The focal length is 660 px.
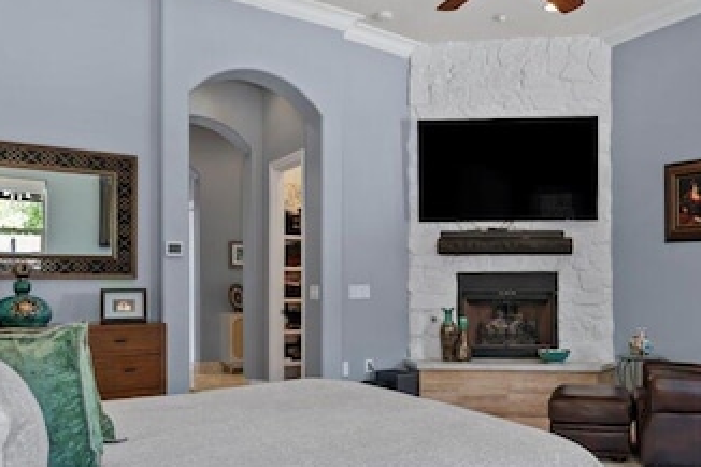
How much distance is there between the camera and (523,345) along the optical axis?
5.69 metres

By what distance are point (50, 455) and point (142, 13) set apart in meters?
3.89

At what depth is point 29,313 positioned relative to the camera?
13.4ft

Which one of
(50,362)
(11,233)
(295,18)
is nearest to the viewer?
(50,362)

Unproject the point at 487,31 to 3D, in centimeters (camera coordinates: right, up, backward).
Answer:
(120, 171, -568)

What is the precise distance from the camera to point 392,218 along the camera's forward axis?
19.4 ft

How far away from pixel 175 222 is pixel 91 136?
2.40ft

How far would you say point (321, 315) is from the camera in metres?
5.53

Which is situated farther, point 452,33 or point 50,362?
point 452,33

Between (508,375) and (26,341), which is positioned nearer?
(26,341)

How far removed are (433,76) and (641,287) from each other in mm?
2620

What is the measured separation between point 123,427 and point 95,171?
9.28ft

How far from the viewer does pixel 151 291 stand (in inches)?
190

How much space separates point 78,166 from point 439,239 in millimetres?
2759

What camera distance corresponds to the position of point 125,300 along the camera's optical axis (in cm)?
467

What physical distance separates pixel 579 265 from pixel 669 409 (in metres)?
2.16

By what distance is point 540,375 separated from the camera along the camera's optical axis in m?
5.05

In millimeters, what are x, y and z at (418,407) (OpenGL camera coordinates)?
(247, -624, -2285)

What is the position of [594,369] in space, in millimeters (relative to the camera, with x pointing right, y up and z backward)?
(1985, -1099, -4999)

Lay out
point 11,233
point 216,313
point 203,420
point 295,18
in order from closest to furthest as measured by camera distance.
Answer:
point 203,420 → point 11,233 → point 295,18 → point 216,313

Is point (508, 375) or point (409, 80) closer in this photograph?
point (508, 375)

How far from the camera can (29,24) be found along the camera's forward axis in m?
4.61

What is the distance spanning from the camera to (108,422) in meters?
2.11
